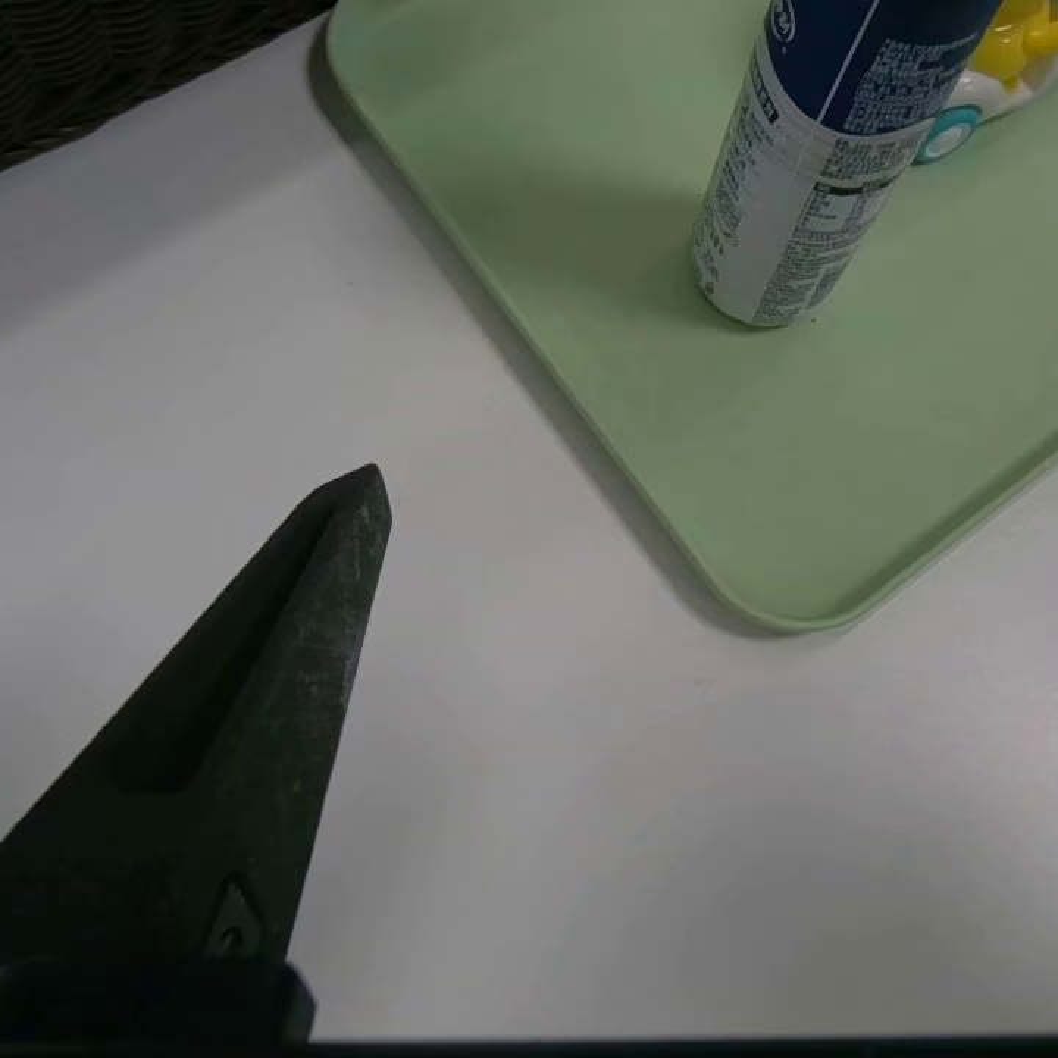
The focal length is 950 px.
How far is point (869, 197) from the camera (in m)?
0.25
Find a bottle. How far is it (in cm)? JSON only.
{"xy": [810, 163], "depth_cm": 23.4}
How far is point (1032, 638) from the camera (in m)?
0.30
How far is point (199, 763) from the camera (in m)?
0.08
